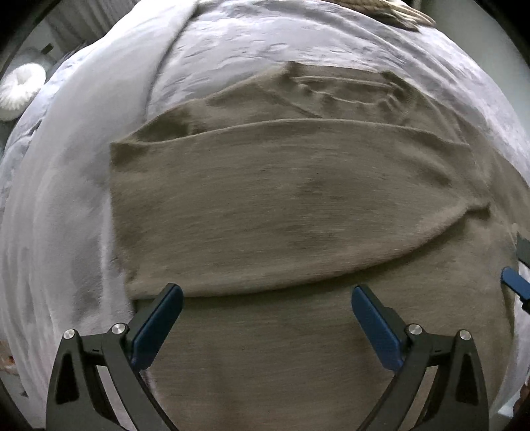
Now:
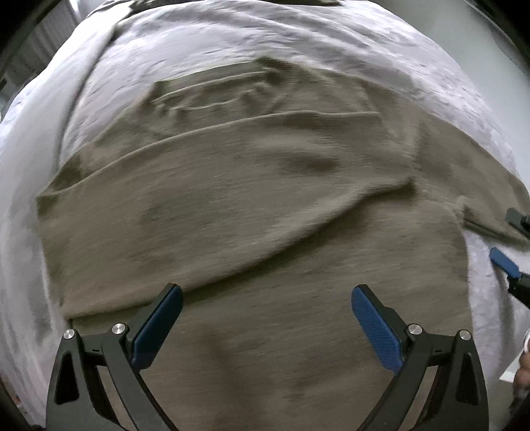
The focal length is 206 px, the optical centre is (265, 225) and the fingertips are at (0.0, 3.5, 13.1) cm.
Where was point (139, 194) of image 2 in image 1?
[293, 165]
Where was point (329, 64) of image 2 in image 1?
[430, 92]
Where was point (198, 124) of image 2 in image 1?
[346, 115]
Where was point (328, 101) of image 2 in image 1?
[438, 127]
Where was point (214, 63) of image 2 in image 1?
[343, 63]
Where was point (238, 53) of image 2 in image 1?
[363, 61]
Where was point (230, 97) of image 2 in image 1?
[369, 100]
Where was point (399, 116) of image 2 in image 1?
[479, 149]
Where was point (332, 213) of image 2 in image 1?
[453, 219]
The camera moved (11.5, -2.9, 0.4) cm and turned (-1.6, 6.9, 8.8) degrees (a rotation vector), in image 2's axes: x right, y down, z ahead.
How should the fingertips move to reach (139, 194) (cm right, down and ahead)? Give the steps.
Match in image 1: (293, 165)
Lens distortion: too large to triangulate
Depth ≈ 16.9 cm
Right of the camera ≈ -12.1 cm
Down from the camera ≈ -2.9 cm
From the fingertips = (right, down, depth) - fingertips = (-12.1, -2.9, 16.9) - (0.0, 3.5, 13.1) = (-12.1, -6.4, 3.8) cm
If I closed now, would that point be between the fingertips? no
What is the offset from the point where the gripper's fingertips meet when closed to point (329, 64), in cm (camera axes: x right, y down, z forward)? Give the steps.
Match in image 1: (430, 92)
Lens distortion: too large to triangulate
Depth ≈ 19.6 cm
Right of the camera ≈ 8.2 cm
Down from the camera ≈ -20.8 cm
From the fingertips = (right, down, depth) - fingertips = (8.2, -20.8, 19.6) - (0.0, 3.5, 13.1) = (8.2, -24.3, 6.5) cm
If I closed now, would that point be between the fingertips? no
